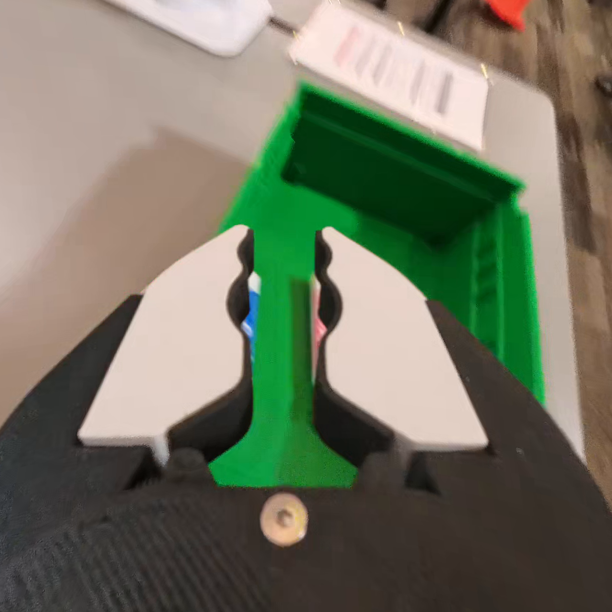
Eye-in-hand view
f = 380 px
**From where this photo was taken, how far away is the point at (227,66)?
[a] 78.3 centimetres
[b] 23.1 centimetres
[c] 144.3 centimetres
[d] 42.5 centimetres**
d

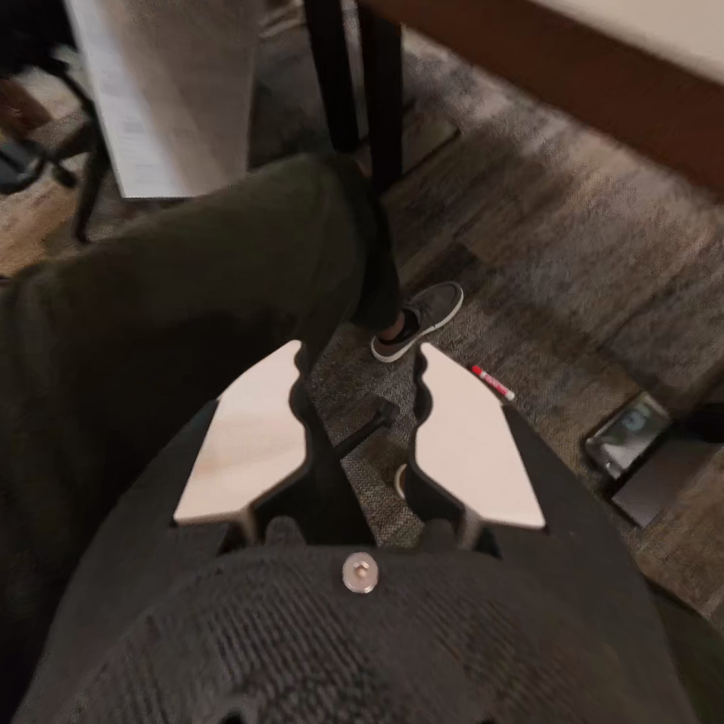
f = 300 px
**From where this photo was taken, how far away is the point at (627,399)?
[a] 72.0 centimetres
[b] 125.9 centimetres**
a

